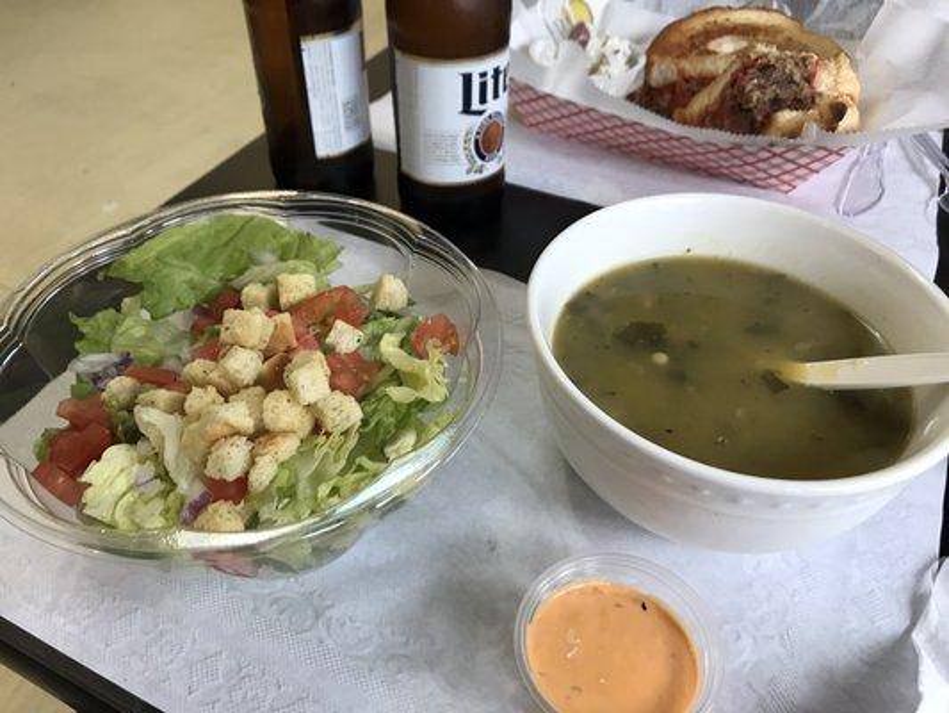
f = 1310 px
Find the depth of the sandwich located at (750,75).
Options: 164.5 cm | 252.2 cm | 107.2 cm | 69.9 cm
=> 69.9 cm
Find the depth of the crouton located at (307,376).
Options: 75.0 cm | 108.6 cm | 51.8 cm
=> 51.8 cm
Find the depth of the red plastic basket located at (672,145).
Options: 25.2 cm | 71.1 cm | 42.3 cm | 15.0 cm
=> 71.1 cm
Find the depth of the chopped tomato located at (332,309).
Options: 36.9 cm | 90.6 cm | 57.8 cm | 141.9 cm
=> 57.8 cm
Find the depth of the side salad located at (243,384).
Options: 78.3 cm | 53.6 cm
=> 53.6 cm
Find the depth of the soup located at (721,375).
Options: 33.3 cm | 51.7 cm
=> 51.7 cm
